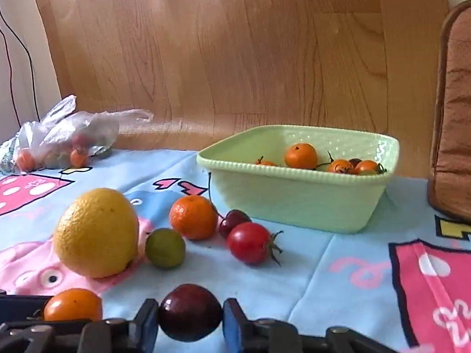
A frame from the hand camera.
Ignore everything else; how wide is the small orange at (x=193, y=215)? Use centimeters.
About 3.8cm.
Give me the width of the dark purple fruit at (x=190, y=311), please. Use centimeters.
Probably around 2.5cm.
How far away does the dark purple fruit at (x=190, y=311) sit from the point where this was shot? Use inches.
Roughly 5.2in.
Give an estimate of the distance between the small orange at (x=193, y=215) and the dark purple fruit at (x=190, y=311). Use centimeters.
approx 13.6cm
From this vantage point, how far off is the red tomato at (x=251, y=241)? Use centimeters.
Its depth is about 22.1cm.
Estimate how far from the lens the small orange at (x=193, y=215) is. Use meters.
About 0.261m.
